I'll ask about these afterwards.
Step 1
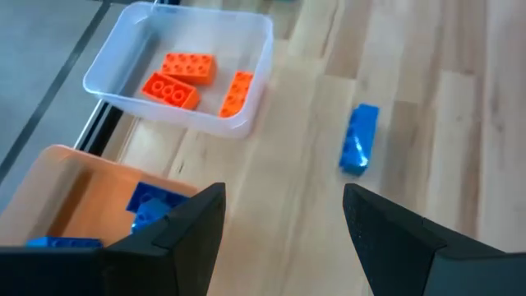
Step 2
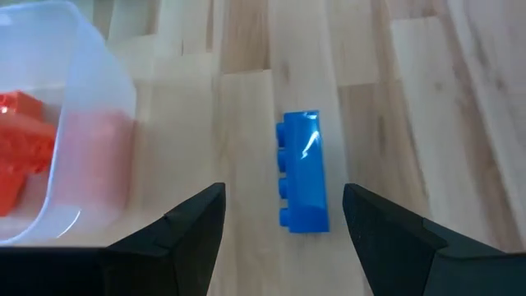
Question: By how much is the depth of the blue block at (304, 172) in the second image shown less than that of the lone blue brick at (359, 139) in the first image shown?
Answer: 0.115 m.

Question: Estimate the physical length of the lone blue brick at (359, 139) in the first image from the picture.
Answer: 0.071 m.

